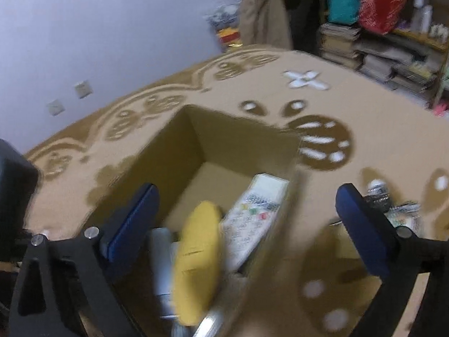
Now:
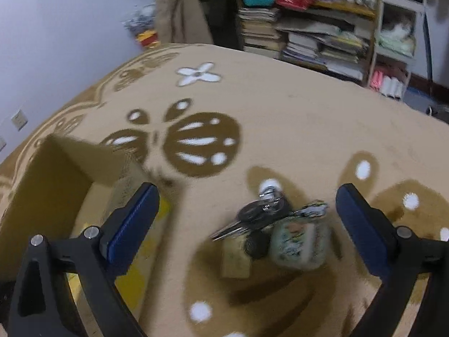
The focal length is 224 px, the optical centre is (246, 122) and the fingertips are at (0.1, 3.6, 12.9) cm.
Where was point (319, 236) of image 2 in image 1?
[416, 226]
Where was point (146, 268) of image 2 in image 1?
[268, 248]
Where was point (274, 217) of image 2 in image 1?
[383, 209]
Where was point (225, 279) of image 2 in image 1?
[340, 259]
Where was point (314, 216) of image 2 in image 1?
[411, 211]
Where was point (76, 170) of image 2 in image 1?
[196, 145]
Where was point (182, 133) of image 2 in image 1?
[301, 130]
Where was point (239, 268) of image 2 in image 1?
[351, 250]
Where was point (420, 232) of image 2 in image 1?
out of view
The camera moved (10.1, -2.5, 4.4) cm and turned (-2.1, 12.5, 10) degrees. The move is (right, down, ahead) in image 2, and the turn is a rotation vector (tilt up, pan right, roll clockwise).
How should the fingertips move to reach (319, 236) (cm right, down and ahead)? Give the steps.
Same point in image 1: (416, 226)
Lens distortion: too large to triangulate
Depth: about 18.2 cm
Right of the camera: about 6.8 cm
Down from the camera: about 10.6 cm
Offset = (right, down, depth) - fingertips = (6.8, 10.6, 18.2) - (0.1, 3.6, 12.9) = (6.7, 7.0, 5.3) cm
If I closed now, would that point be between the fingertips? no
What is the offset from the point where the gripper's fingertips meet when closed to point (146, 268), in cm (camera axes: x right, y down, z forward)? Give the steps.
Same point in image 1: (268, 248)
Lens distortion: too large to triangulate
Depth: about 17.2 cm
Right of the camera: about -10.0 cm
Down from the camera: about 14.6 cm
Offset = (right, down, depth) - fingertips = (-10.0, 14.6, 17.2) - (0.1, 3.6, 12.9) = (-10.1, 11.0, 4.3) cm
If I closed now, would that point be between the fingertips? no
